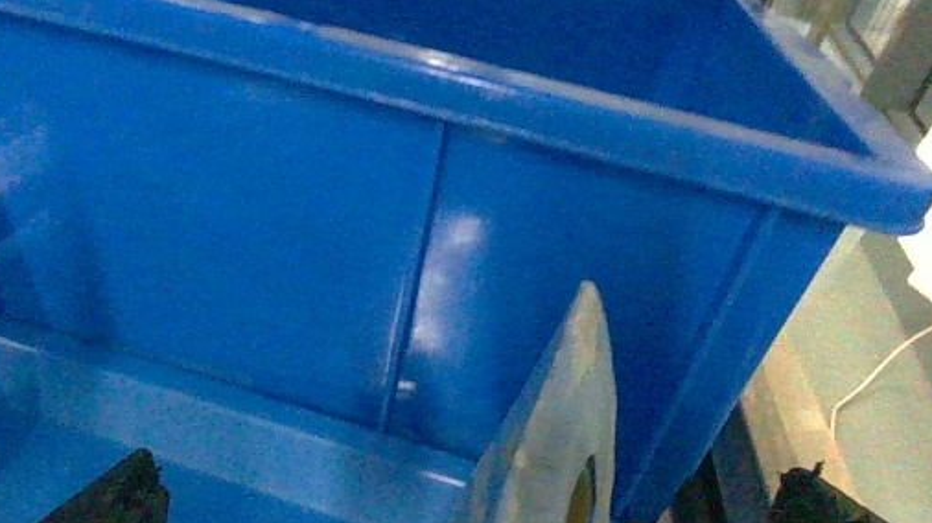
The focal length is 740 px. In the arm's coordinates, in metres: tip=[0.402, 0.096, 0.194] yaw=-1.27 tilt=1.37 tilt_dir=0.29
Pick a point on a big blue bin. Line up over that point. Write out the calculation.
Big blue bin: at (251, 168)
Spot straight below the gripper: (461, 512)
Error right in the image ≈ -0.058 m
Error up in the image ≈ 0.150 m
Image right, in the arm's axes = (cos(yaw), sin(yaw)) = (cos(-1.27), sin(-1.27)) = (0.296, -0.955)
Image up, in the arm's axes = (-sin(yaw), cos(yaw)) = (0.955, 0.296)
Move = error right × image right + error up × image up = -0.058 × (0.296, -0.955) + 0.150 × (0.955, 0.296) = (0.126, 0.100) m
Target = tip + move = (0.402, 0.096) + (0.126, 0.100) = (0.528, 0.196) m
Length of the move = √(0.126² + 0.100²) = 0.161 m
Lined up to begin with (within 0.02 m)? 0.161 ≥ 0.02, so no
